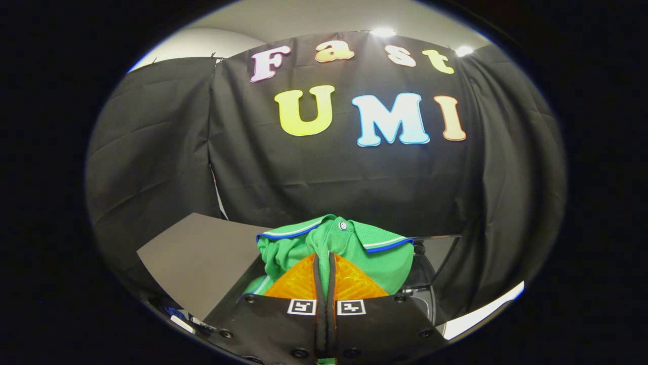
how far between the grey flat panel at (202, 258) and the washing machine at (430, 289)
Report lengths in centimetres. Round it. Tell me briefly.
Straight line: 57 centimeters.
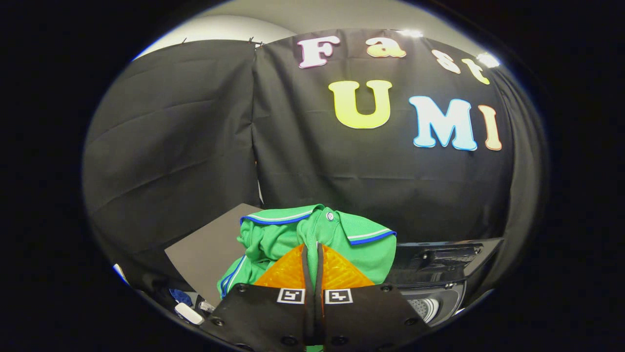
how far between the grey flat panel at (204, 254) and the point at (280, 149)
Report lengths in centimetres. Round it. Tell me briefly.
Straight line: 77 centimeters.
